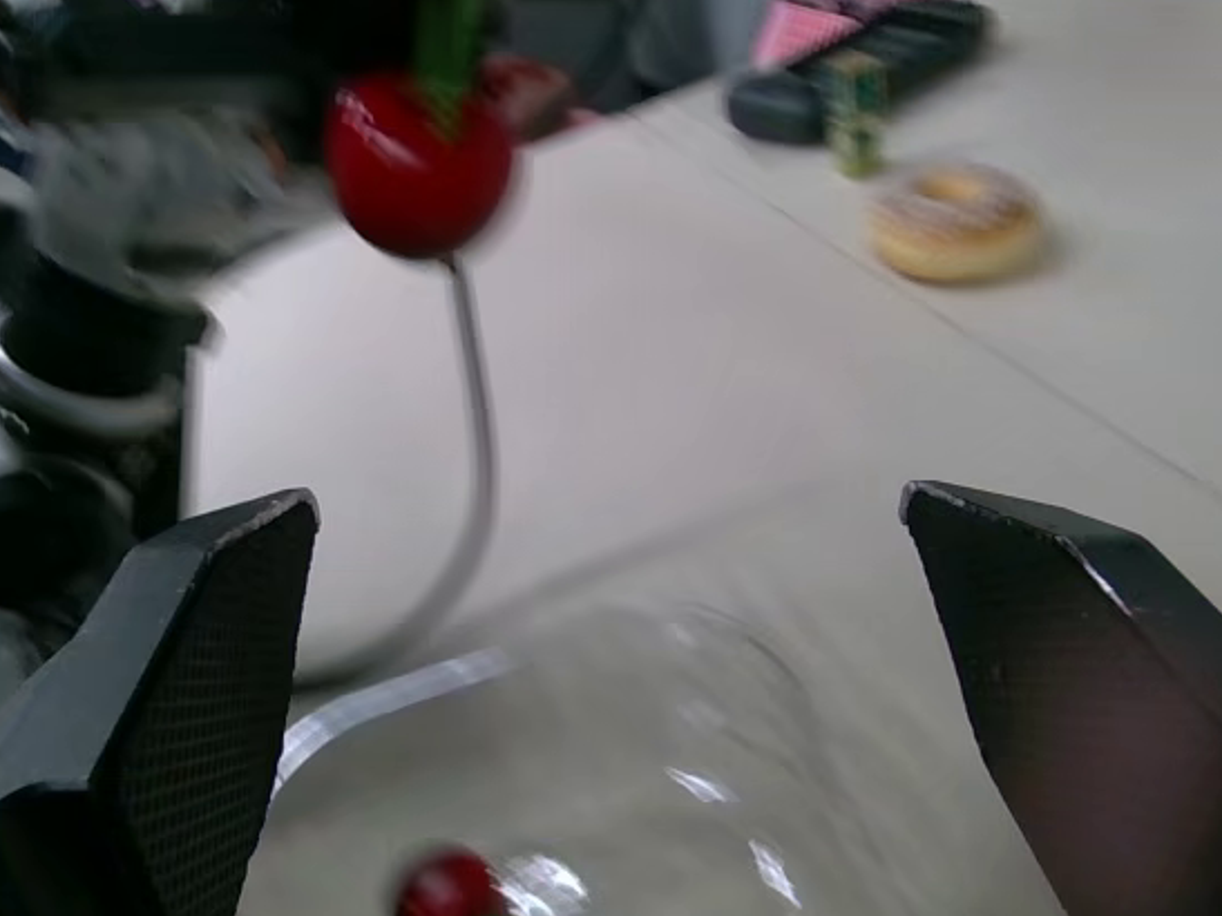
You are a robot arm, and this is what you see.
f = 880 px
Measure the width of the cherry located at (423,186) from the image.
around 2.9 cm
